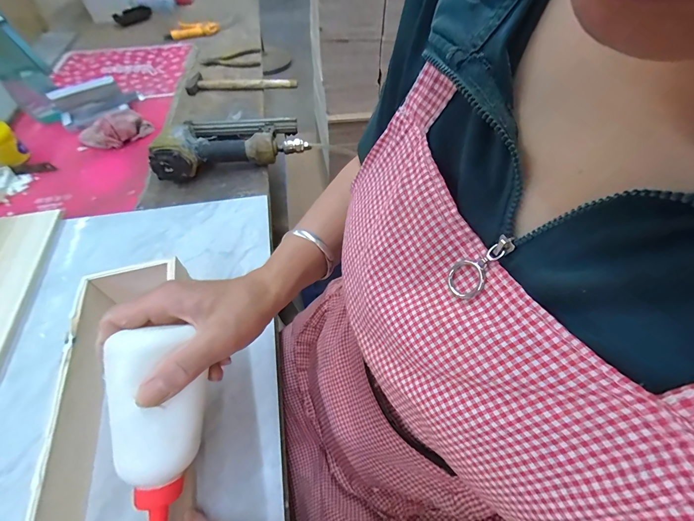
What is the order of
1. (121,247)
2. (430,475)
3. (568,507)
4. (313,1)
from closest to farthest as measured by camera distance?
1. (568,507)
2. (430,475)
3. (121,247)
4. (313,1)

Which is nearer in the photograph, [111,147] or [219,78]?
[111,147]

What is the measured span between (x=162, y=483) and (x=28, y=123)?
2.714 feet

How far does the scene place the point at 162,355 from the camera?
0.213 m

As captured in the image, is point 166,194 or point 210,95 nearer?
point 166,194

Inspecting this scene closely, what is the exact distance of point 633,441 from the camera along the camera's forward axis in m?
0.115

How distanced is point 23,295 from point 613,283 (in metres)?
0.588

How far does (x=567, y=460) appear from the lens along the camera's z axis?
130 mm

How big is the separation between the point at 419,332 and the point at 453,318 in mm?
21

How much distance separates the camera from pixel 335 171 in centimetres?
69.9

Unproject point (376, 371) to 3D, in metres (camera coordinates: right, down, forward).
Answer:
(0.020, 0.074, 0.214)

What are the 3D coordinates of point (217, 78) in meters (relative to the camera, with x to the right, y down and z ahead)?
(-0.305, -0.427, 0.752)

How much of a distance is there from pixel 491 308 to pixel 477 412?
51 mm

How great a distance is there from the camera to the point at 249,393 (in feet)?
1.102

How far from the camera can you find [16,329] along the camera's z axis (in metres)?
0.382

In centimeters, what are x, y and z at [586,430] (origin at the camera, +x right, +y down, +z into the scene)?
(9.3, 6.6, 12.4)

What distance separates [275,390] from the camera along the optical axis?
34.2 centimetres

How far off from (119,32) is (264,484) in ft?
4.256

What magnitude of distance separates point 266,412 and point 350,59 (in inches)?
21.49

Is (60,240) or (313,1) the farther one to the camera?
(313,1)

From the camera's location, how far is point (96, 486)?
0.290 metres

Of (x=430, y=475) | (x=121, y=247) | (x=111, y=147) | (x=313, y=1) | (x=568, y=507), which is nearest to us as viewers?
(x=568, y=507)

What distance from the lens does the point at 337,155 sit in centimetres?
67.7
